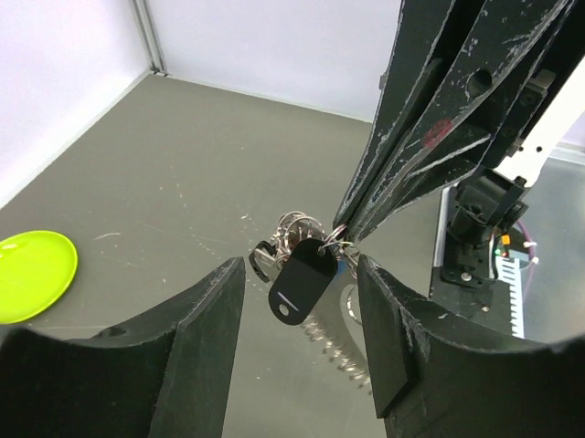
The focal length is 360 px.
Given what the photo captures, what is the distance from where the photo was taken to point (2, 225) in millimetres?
580

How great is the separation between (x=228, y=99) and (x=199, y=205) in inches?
12.42

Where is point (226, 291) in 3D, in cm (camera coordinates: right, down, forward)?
(-2.2, 2.3, 11.2)

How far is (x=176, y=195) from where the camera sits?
0.63 metres

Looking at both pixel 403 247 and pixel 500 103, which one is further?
pixel 403 247

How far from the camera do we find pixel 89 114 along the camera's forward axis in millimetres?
749

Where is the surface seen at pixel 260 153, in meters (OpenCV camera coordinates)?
(-0.071, -0.129, 0.699)

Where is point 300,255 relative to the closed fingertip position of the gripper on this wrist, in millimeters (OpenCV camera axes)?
(0, -3, 9)

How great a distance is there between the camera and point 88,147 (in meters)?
0.70

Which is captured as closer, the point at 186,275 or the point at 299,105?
the point at 186,275

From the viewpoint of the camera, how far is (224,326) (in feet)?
0.36

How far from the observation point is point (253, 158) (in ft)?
2.27

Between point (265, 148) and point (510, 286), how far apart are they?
487 millimetres

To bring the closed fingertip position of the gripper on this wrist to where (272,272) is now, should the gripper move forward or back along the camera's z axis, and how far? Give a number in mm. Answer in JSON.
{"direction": "forward", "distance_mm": 55}

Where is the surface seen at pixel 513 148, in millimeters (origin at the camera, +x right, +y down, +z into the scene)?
(100, -33, 164)

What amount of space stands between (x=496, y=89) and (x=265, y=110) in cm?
68.6

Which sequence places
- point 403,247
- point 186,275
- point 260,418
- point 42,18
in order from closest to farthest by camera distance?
1. point 260,418
2. point 186,275
3. point 403,247
4. point 42,18

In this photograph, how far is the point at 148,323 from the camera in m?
0.08

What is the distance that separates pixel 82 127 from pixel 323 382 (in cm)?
68.4

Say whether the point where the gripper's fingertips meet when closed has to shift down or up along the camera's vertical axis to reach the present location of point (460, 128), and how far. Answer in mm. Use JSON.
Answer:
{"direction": "up", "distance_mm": 60}

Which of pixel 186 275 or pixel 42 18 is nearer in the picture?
pixel 186 275

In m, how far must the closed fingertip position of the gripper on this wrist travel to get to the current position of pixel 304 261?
0.008

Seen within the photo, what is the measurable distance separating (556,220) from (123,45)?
3.103 ft

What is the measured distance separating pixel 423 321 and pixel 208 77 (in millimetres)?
917

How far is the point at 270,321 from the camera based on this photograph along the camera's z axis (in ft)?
1.62

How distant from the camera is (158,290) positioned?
51.7 cm

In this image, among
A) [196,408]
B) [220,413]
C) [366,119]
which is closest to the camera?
[196,408]
